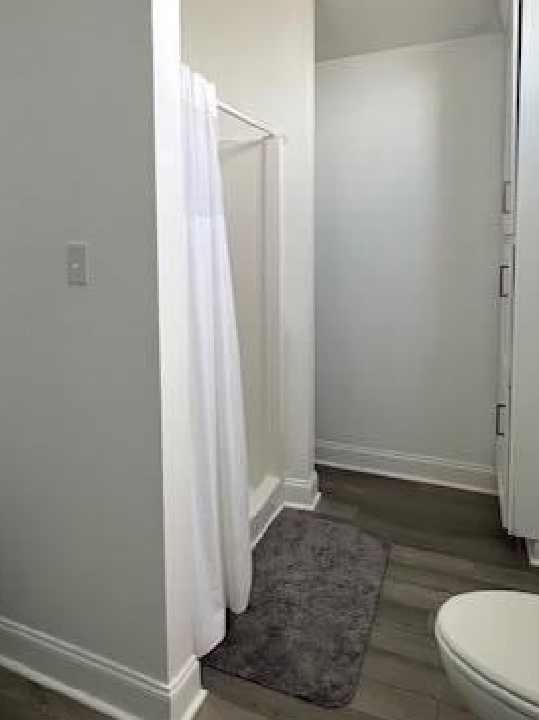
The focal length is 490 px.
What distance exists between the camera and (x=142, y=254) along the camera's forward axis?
3.66 feet

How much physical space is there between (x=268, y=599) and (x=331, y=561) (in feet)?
1.04

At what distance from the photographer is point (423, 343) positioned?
2.61 meters

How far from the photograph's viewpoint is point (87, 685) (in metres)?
1.47

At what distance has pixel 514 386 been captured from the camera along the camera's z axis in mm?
1942

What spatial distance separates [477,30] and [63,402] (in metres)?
2.40

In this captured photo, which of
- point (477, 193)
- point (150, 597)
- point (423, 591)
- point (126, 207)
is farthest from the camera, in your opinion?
point (477, 193)

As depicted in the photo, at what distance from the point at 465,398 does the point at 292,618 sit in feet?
4.54

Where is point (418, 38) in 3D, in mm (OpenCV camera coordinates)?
(735, -1591, 2203)

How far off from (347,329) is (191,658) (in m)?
1.72

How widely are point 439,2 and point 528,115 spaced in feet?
2.63

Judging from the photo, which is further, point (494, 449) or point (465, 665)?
point (494, 449)

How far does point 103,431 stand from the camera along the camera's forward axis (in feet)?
4.19

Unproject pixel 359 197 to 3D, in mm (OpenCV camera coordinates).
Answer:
(479, -886, 2536)

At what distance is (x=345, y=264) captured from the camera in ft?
8.70

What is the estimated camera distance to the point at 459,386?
2.59 metres

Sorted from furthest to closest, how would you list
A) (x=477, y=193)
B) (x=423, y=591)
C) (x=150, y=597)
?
(x=477, y=193)
(x=423, y=591)
(x=150, y=597)

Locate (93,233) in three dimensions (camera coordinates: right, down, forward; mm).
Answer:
(-431, -317, 1151)

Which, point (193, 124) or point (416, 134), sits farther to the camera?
point (416, 134)

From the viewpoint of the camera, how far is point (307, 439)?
94.8 inches

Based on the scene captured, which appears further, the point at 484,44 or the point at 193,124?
the point at 484,44

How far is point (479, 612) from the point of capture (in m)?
1.23

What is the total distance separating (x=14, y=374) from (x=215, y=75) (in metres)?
1.64
